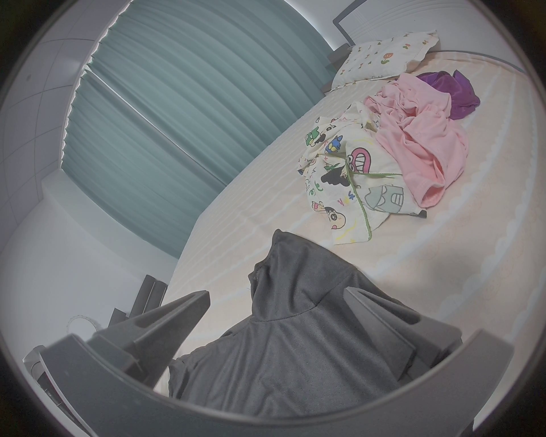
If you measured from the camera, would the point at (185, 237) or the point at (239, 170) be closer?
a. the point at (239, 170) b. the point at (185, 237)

a

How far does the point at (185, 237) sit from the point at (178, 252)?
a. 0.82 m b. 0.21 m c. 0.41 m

c

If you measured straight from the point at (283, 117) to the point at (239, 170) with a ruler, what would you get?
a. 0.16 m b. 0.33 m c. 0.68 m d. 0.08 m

c

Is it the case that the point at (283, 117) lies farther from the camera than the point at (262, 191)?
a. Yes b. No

a

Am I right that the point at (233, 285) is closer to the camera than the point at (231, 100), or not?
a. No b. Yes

b

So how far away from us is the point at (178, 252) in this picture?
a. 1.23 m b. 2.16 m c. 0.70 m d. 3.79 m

b

